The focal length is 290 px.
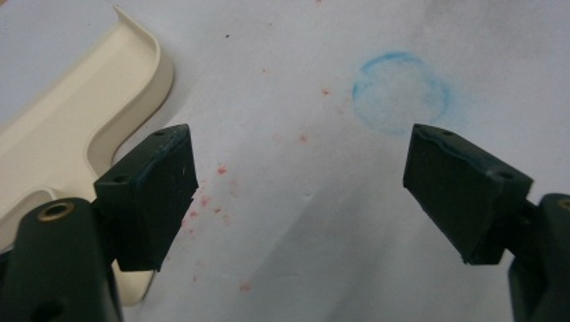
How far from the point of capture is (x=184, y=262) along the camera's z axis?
0.138m

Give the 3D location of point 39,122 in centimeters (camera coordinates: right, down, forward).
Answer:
(-17.4, -2.7, 20.5)

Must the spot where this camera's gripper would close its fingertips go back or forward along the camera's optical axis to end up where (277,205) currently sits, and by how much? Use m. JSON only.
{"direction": "forward", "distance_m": 0.030}

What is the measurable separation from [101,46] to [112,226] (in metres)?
0.204

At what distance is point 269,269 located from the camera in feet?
0.418

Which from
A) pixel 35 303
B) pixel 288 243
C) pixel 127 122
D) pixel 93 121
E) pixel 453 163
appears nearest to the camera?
pixel 35 303

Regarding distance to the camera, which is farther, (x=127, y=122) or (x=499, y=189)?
(x=127, y=122)

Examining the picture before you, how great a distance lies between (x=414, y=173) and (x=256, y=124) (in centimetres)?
8.9

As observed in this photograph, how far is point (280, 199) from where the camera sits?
139 millimetres

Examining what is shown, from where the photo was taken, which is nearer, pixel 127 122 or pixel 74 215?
pixel 74 215

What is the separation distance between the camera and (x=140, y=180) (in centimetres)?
7.1

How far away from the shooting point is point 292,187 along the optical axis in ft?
0.458

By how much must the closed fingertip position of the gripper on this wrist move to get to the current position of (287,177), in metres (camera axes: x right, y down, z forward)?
(-0.004, 0.013, 0.034)

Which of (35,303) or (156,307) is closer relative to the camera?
(35,303)

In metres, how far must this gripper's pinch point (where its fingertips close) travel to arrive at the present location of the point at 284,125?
0.049

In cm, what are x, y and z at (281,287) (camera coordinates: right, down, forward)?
(-0.2, 5.3, 12.3)

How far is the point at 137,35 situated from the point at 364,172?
0.608ft

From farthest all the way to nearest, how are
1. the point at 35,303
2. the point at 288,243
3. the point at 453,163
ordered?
the point at 288,243, the point at 453,163, the point at 35,303

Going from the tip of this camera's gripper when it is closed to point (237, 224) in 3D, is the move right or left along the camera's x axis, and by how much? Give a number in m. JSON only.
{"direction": "left", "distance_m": 0.027}

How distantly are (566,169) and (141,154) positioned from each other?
0.155 meters

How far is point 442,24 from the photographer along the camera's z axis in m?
0.154

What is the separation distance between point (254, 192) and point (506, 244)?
100mm

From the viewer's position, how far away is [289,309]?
0.119 metres

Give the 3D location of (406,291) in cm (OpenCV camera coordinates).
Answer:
(4.7, 5.0, 11.1)

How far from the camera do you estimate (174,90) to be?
0.185 m

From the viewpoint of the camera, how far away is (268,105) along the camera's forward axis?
162mm

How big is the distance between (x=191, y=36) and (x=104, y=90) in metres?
0.071
